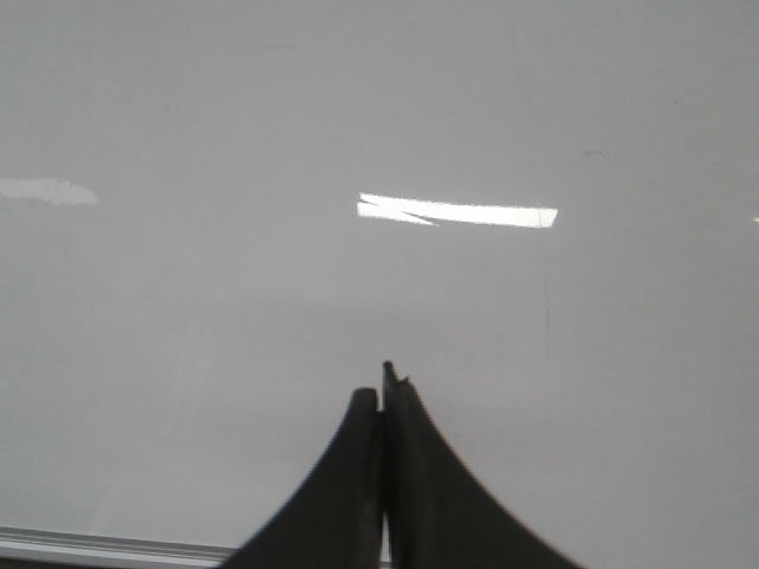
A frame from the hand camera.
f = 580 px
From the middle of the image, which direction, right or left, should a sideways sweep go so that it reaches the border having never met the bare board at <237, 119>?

Right

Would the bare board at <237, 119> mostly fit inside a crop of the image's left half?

Yes

